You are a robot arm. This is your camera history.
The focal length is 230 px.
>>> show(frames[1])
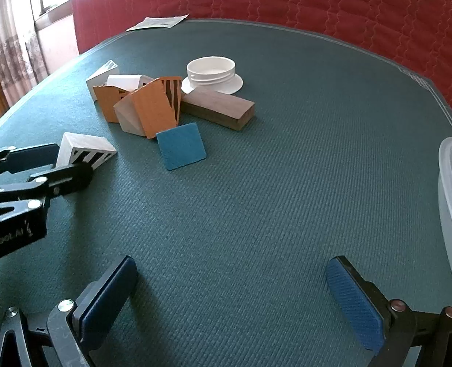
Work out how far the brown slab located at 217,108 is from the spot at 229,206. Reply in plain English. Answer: I'd say 8.5 centimetres.
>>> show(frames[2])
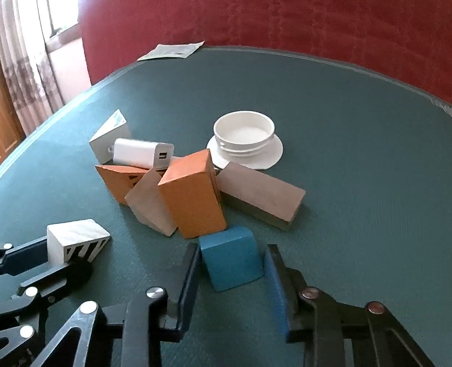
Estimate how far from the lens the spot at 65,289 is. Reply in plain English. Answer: 9.6 centimetres.
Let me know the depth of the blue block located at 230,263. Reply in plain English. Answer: Roughly 11.9 centimetres.
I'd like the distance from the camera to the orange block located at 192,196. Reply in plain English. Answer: Roughly 12.9 centimetres from the viewpoint.
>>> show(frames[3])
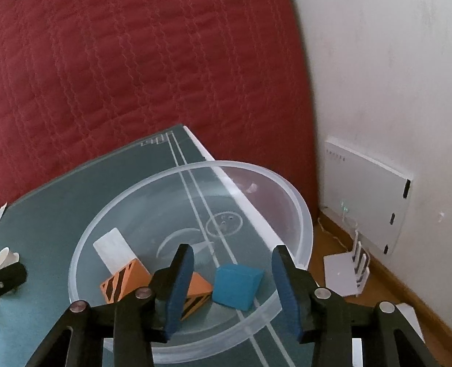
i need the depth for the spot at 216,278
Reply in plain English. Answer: Depth: 15.4 centimetres.
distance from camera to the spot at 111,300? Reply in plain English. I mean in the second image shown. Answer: I'd say 11.4 centimetres.
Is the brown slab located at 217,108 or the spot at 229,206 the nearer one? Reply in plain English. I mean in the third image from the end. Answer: The spot at 229,206 is closer.
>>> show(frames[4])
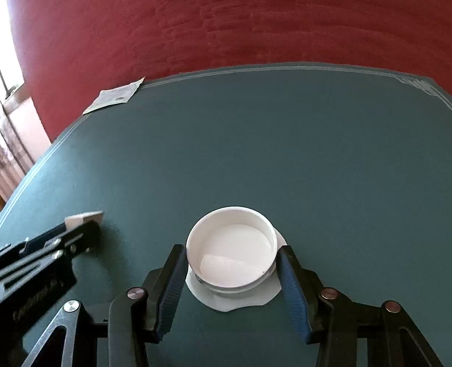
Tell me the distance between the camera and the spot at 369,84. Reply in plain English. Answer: The depth is 27.8 centimetres.
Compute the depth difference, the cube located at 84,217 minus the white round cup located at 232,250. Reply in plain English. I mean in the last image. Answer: It's 2.6 centimetres farther away.
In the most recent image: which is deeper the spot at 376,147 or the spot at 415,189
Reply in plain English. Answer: The spot at 376,147 is further.
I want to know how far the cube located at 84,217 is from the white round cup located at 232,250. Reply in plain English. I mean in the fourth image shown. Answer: Approximately 12.0 centimetres.
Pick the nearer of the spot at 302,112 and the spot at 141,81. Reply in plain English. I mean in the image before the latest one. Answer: Pretty sure it's the spot at 141,81.
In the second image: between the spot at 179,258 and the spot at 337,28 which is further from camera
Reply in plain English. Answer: The spot at 337,28, by depth.
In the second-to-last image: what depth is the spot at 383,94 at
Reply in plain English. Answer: Somewhere near 48.5 centimetres.
